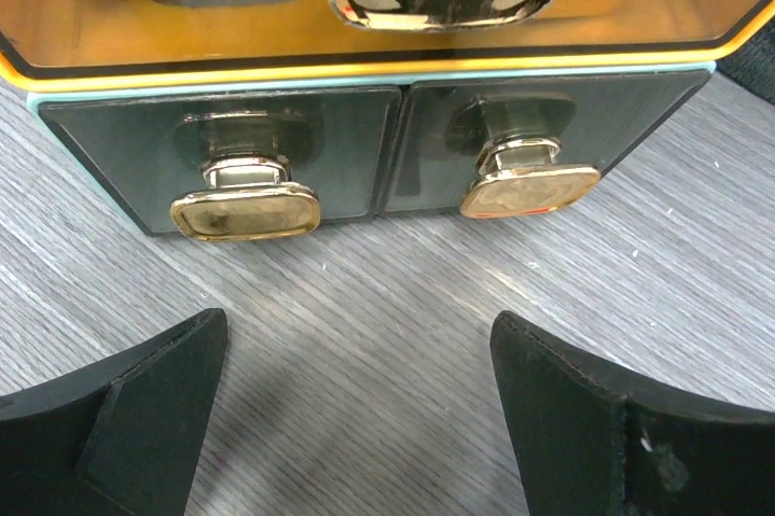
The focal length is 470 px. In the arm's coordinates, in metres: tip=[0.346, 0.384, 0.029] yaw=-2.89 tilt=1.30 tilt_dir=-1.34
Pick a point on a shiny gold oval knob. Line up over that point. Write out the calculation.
Shiny gold oval knob: at (253, 207)
Going straight down, the gripper lands at: (352, 330)
Error right in the picture ≈ -0.029 m
Error up in the picture ≈ 0.018 m
Picture right, in the arm's axes = (cos(yaw), sin(yaw)) = (cos(-2.89), sin(-2.89)) = (-0.969, -0.249)
Picture up, in the arm's axes = (-sin(yaw), cos(yaw)) = (0.249, -0.969)
Move = error right × picture right + error up × picture up = -0.029 × (-0.969, -0.249) + 0.018 × (0.249, -0.969) = (0.033, -0.010) m
Target = tip + move = (0.346, 0.384) + (0.033, -0.010) = (0.379, 0.374) m
Length of the move = √(0.033² + (-0.010)²) = 0.034 m
Lined up to begin with (within 0.02 m)? 0.034 ≥ 0.02, so no
